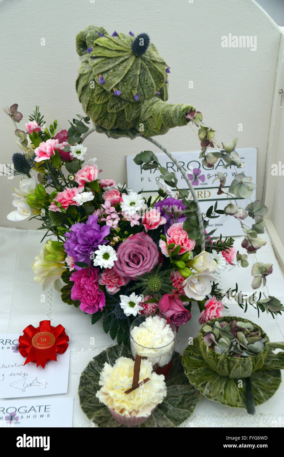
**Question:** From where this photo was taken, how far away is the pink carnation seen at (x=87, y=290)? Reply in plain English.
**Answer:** Estimated at 822 mm.

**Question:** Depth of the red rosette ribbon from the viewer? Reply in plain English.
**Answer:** Its depth is about 831 mm.

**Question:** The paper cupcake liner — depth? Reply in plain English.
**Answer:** Looks like 712 mm.

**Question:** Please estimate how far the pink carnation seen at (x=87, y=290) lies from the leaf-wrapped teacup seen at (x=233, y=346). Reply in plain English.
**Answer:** Just about 210 mm.

